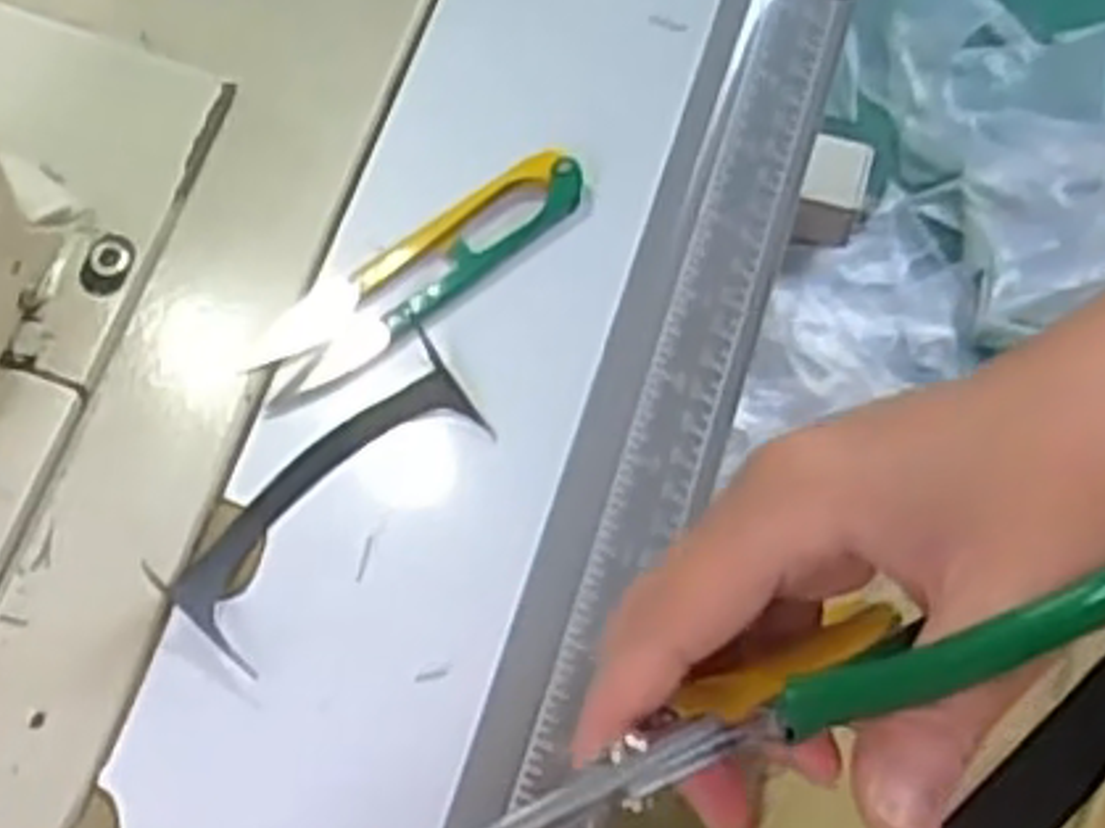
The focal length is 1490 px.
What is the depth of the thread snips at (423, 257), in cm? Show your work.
Edges: (267, 402), (583, 170)
Real size ≈ 10.4 cm
Size in pixels = √((583 - 267)² + (402 - 170)²) = 392 px
Depth = focal length × real size / size in pixels = 1490 × 10.4 / 392 = 39.5 cm
